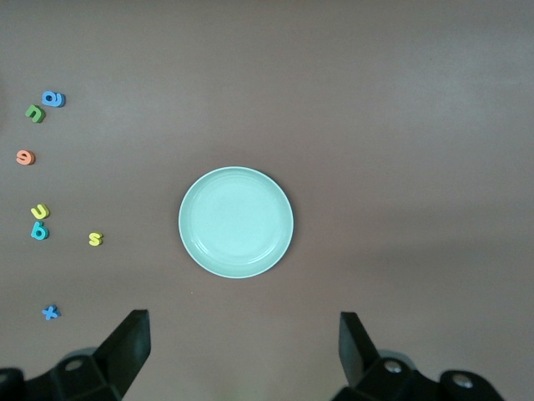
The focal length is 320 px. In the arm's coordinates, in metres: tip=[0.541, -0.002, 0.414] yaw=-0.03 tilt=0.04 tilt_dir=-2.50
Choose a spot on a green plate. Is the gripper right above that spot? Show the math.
Green plate: at (237, 221)
Where the gripper would land: (268, 202)
Error right in the picture ≈ -0.056 m
Error up in the picture ≈ -0.035 m
Picture right, in the arm's axes = (cos(yaw), sin(yaw)) = (cos(-0.03), sin(-0.03)) = (1.000, -0.030)
Picture up, in the arm's axes = (-sin(yaw), cos(yaw)) = (0.030, 1.000)
Move = error right * picture right + error up * picture up = -0.056 * (1.000, -0.030) + (-0.035) * (0.030, 1.000) = (-0.057, -0.033) m
Target = tip + move = (0.541, -0.002) + (-0.057, -0.033) = (0.484, -0.035) m
Length of the move = sqrt((-0.057)^2 + (-0.033)^2) = 0.066 m
Lined up (within 0.02 m)? 0.066 >= 0.02, so no
